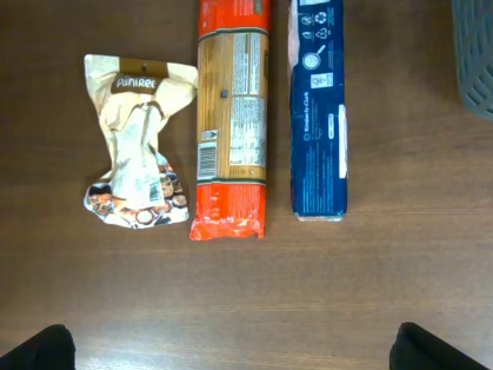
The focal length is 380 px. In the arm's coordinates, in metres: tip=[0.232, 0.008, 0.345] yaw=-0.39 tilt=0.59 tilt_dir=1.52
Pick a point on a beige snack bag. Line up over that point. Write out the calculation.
Beige snack bag: pixel (141, 90)
Spot straight below the gripper: (314, 269)
Offset right in the image ≈ -0.207 m
Offset up in the image ≈ 0.218 m
Image right, in the arm's axes = (cos(yaw), sin(yaw)) = (cos(-0.39), sin(-0.39)) = (0.925, -0.380)
Image up, in the arm's axes = (-sin(yaw), cos(yaw)) = (0.380, 0.925)
Move = offset right × image right + offset up × image up = -0.207 × (0.925, -0.380) + 0.218 × (0.380, 0.925) = (-0.109, 0.280) m
Target = tip + move = (0.232, 0.008) + (-0.109, 0.280) = (0.123, 0.288) m
Length of the move = √((-0.109)² + 0.280²) = 0.300 m
Lined up to begin with (within 0.02 m)? 0.300 ≥ 0.02, so no
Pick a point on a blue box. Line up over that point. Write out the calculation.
Blue box: pixel (315, 22)
Spot straight below the gripper: (314, 269)
Offset right in the image ≈ 0.008 m
Offset up in the image ≈ 0.253 m
Image right, in the arm's axes = (cos(yaw), sin(yaw)) = (cos(-0.39), sin(-0.39)) = (0.925, -0.380)
Image up, in the arm's axes = (-sin(yaw), cos(yaw)) = (0.380, 0.925)
Move = offset right × image right + offset up × image up = 0.008 × (0.925, -0.380) + 0.253 × (0.380, 0.925) = (0.104, 0.231) m
Target = tip + move = (0.232, 0.008) + (0.104, 0.231) = (0.336, 0.239) m
Length of the move = √(0.104² + 0.231²) = 0.253 m
Lined up to begin with (within 0.02 m)? 0.253 ≥ 0.02, so no
